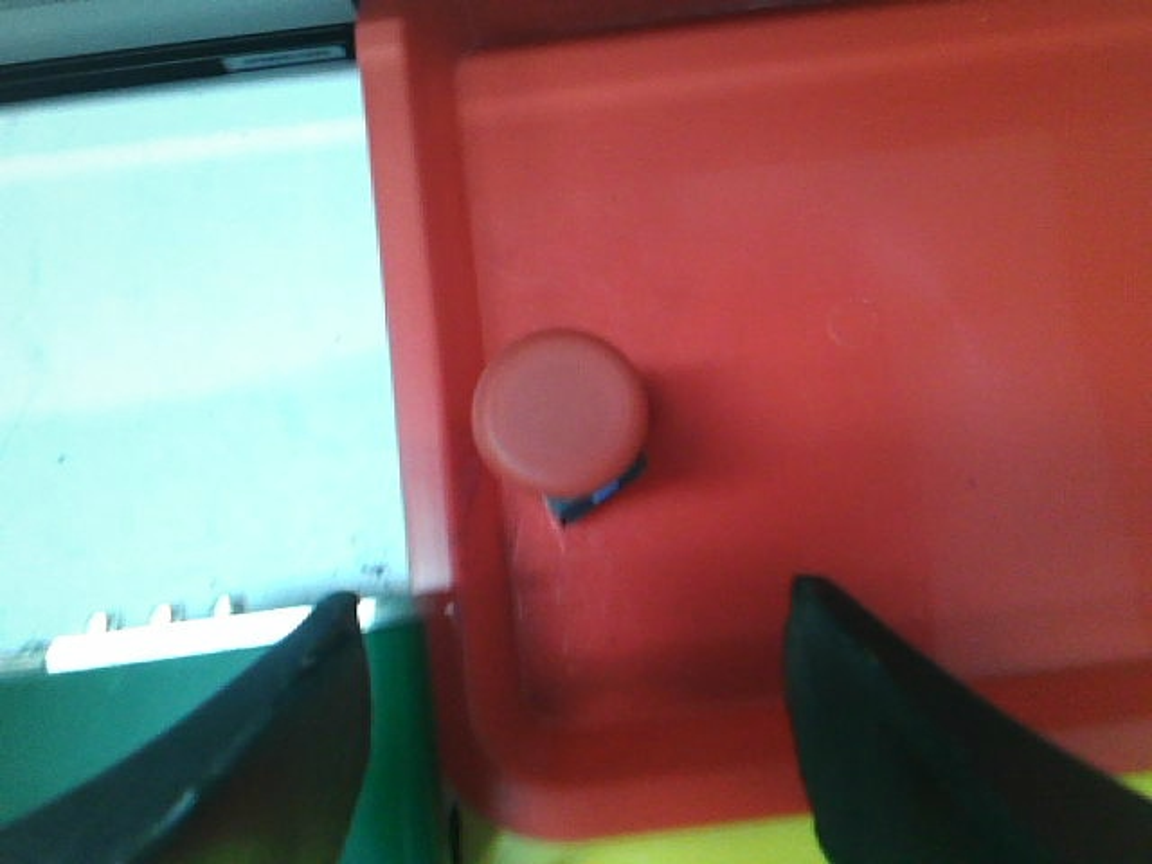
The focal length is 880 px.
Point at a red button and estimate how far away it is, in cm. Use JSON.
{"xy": [558, 405], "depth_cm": 19.0}
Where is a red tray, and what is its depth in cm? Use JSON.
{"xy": [854, 225], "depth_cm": 27.5}
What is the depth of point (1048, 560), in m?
0.256
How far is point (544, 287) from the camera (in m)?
0.274
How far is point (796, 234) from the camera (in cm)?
27.5
